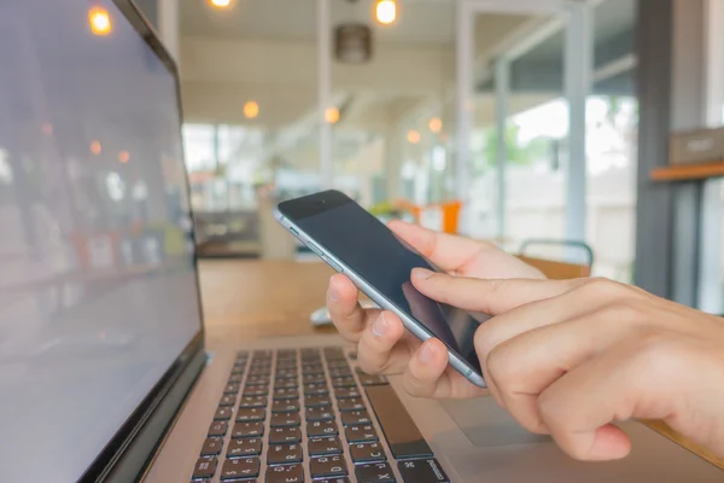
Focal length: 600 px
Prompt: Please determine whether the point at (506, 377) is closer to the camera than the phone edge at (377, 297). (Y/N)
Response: Y.

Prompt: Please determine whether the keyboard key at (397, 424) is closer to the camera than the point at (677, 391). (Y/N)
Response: N.

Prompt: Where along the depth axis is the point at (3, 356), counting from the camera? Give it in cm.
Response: 17.4 centimetres.

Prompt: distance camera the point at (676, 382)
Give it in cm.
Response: 18.8 centimetres.

